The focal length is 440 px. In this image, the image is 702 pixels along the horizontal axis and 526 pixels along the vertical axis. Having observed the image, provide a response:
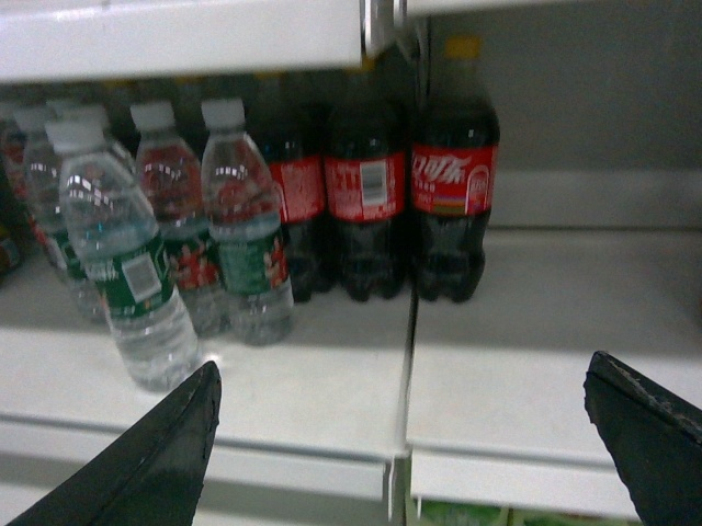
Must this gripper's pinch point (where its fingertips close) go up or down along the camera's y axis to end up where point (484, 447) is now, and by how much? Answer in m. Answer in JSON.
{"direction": "down", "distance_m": 0.098}

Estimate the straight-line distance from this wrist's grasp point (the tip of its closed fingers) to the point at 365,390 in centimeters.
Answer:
28.0

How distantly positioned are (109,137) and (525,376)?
36.7 cm

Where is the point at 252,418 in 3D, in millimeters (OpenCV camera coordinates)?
(-86, 116, 352)

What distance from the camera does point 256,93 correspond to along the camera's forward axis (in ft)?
1.355

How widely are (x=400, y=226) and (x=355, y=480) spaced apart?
23.8cm

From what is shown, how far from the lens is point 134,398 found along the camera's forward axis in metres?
0.374

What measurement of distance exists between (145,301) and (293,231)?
0.502ft

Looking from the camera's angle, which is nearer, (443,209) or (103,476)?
(103,476)

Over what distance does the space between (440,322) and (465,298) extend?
4.6 centimetres

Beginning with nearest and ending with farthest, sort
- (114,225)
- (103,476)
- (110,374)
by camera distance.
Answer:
(103,476) → (114,225) → (110,374)

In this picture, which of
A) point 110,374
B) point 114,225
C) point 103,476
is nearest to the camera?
point 103,476

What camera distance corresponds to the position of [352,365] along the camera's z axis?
1.302 ft

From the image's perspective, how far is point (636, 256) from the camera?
503 millimetres

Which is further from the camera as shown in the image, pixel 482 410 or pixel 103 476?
pixel 482 410

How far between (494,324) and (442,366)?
7.8 cm

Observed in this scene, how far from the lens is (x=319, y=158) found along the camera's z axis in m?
0.417

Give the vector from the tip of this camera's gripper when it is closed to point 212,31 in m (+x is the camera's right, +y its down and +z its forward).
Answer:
(-0.071, -0.126, 0.083)

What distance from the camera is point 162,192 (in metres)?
0.370

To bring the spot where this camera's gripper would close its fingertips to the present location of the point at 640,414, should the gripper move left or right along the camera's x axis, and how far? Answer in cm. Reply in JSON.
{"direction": "right", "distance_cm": 4.4}

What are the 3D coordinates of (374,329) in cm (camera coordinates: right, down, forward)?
(1.5, 5.5, 43.6)

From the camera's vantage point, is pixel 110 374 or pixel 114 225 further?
pixel 110 374

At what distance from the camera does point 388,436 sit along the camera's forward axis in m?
0.331

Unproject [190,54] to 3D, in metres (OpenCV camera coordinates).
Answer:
(-0.074, -0.096, 0.191)

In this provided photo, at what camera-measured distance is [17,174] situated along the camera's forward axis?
466 mm

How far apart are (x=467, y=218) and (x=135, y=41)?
297mm

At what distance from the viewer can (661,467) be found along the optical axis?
0.257 ft
